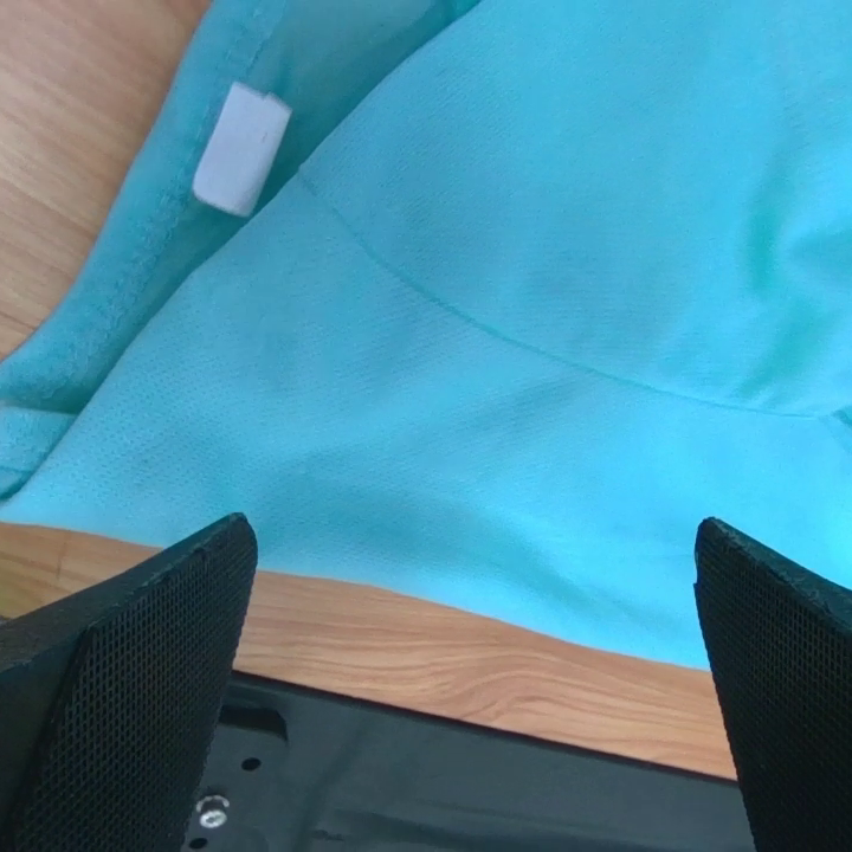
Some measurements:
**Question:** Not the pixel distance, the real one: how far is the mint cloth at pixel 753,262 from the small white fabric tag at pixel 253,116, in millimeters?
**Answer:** Straight line: 149mm.

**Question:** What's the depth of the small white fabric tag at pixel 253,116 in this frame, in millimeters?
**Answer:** Its depth is about 167mm.

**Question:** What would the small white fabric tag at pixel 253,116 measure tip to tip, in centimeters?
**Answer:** About 2.7cm, I think.

